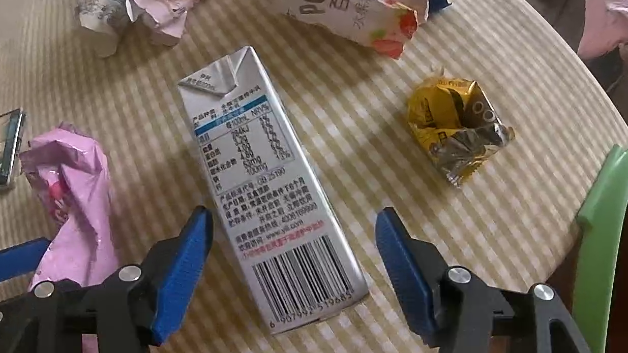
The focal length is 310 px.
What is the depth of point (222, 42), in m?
0.20
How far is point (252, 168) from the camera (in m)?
0.12
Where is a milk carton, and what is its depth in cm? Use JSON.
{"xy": [268, 185], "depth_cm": 11.4}
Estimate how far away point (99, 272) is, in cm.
13.2
